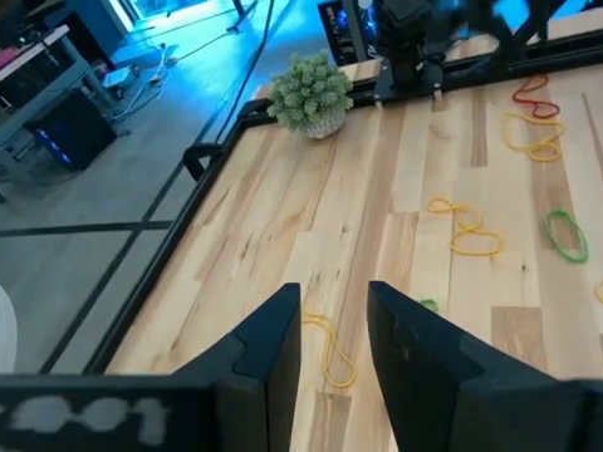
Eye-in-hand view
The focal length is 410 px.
Query: Could you estimate how far pixel column 158, row 142 is from the camera (metres)? Format: JSON
Result: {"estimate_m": 3.20}
Query: For this image, determine the depth of pixel column 190, row 86. (in metres) Format: JSON
Result: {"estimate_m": 3.84}
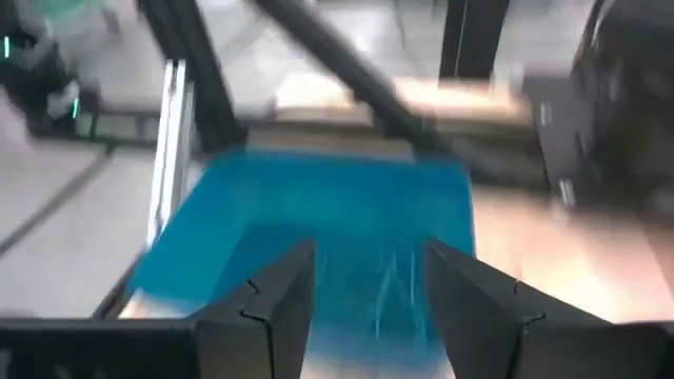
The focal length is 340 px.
Query: Could you estimate how far pixel column 250, row 191 is from the camera (metres)? Format: JSON
Result: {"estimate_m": 0.26}
Query: For this image, determine the depth of pixel column 210, row 41. (in metres) Format: JSON
Result: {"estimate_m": 0.28}
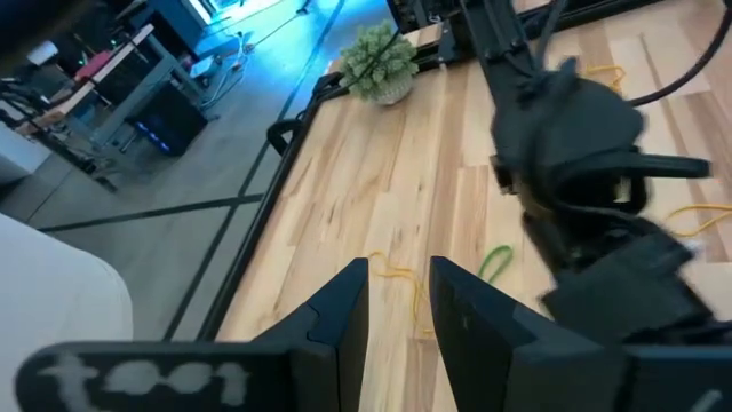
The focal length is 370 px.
Query: Could you estimate how far pixel column 86, row 109 is from the camera (metres)? Format: JSON
Result: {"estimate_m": 3.21}
Query: For this image, determine the depth of pixel column 154, row 313. (in metres) Format: JSON
Result: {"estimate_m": 2.13}
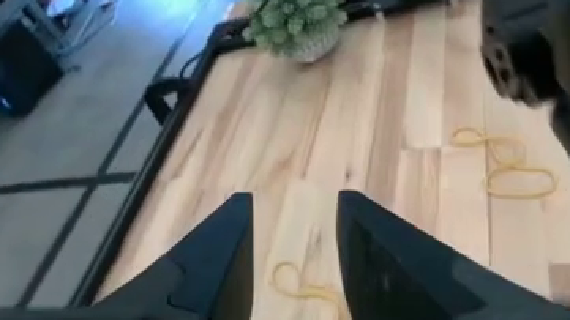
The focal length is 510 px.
Query: Could you estimate how far pixel column 242, row 265 is from the camera (metres)? Format: JSON
Result: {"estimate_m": 0.08}
Query: For this image, determine the depth of pixel column 119, row 35. (in metres) Format: JSON
Result: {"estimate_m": 3.70}
